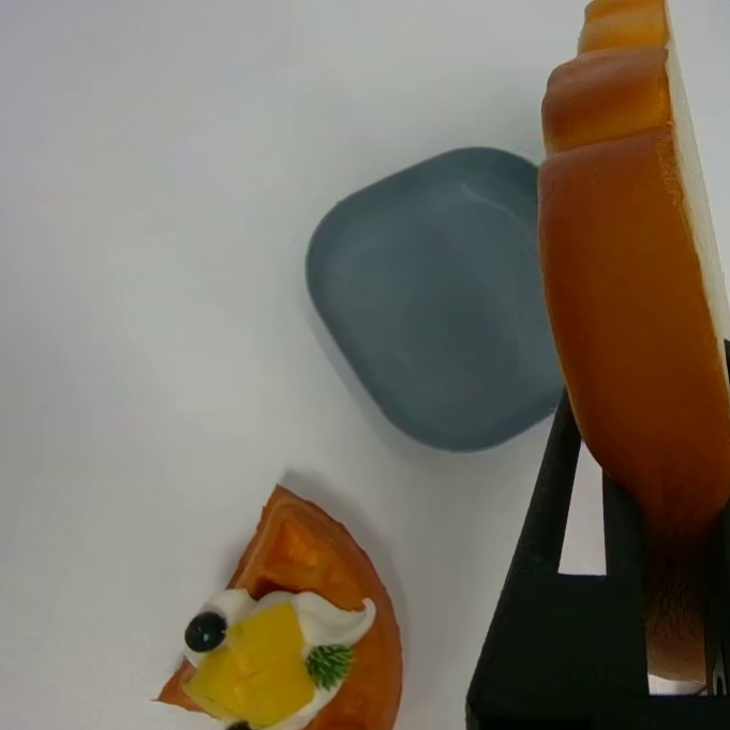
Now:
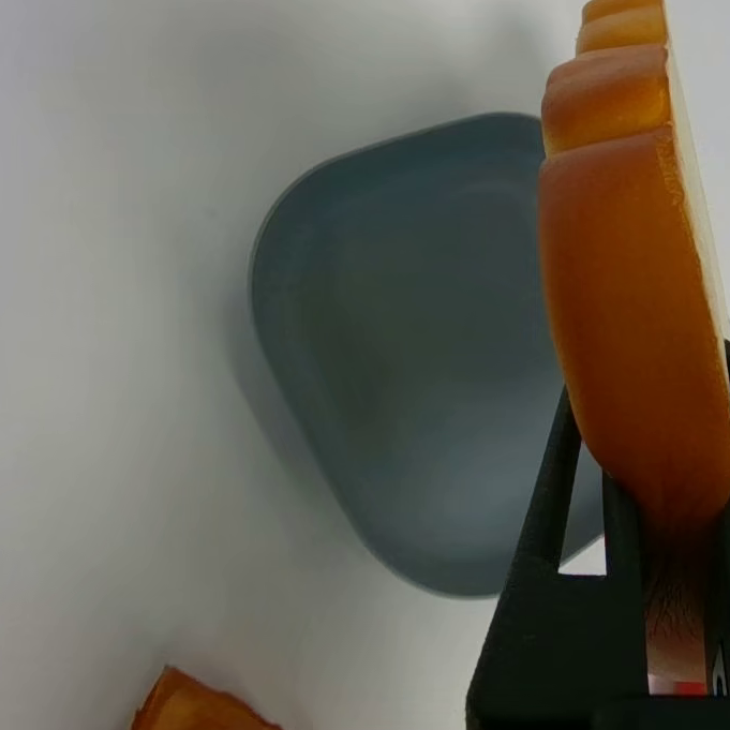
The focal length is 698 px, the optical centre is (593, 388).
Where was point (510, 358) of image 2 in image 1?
[492, 310]
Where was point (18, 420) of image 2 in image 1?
[205, 365]
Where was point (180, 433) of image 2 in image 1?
[287, 369]
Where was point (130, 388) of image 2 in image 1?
[259, 345]
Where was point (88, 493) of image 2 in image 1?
[241, 403]
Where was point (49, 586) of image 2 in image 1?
[226, 452]
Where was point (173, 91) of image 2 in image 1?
[270, 182]
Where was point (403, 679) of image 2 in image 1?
[432, 516]
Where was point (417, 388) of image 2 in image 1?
[426, 333]
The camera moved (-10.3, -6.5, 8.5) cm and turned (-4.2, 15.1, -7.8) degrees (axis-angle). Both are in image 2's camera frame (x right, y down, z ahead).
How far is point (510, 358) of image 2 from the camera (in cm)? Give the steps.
Match in image 1: (492, 310)
Lens distortion: small
With the camera's turn undone = (492, 310) rotated by (4.2, -15.1, 7.8) degrees = (307, 222)
Disparity in x = 307 - 510 = -203 px
Pixels from centre = 307 - 593 = -286 px
Depth = (focal length · move right - pixels from centre · move ahead) / disparity = (698 · (-10.3) - (-286) · 8.5) / (-203) = (-7189.4 - (-2431)) / (-203) = -4758.4 / (-203) = 23.4 cm
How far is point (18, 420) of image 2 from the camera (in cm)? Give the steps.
Match in image 1: (205, 365)
Lens distortion: small
With the camera's turn undone = (205, 365) rotated by (4.2, -15.1, 7.8) degrees = (-77, 224)
Disparity in y = 224 - 420 = -196 px
Pixels from centre = 224 - 388 = -164 px
Depth = (focal length · move down - pixels from centre · move ahead) / disparity = (698 · (-6.5) - (-164) · 8.5) / (-196) = (-4537 - (-1394)) / (-196) = -3143 / (-196) = 16.0 cm
